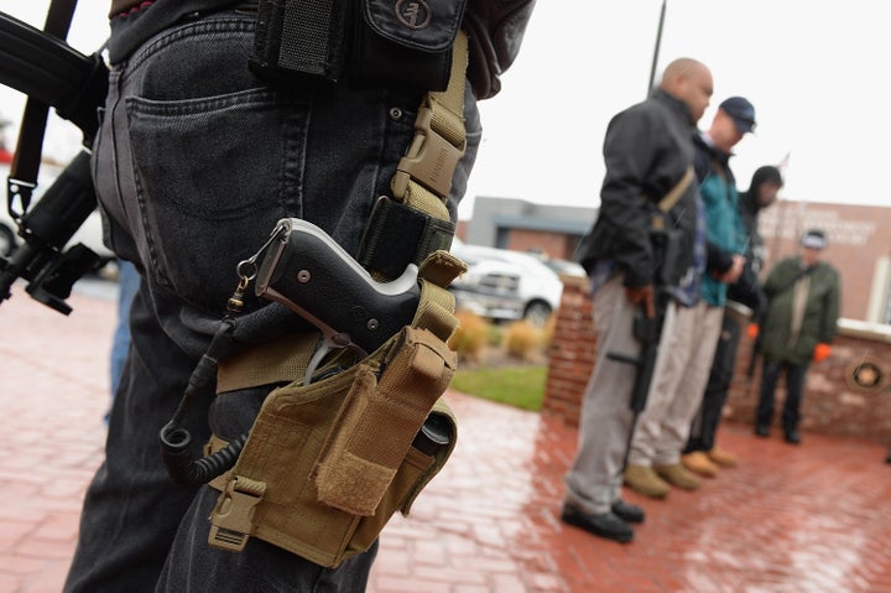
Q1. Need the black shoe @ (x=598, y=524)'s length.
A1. About 0.28 m.

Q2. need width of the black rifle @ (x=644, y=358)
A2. About 0.17 m.

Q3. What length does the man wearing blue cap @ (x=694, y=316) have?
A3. About 1.86 m.

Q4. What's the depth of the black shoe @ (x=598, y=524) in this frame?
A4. About 3.87 m.

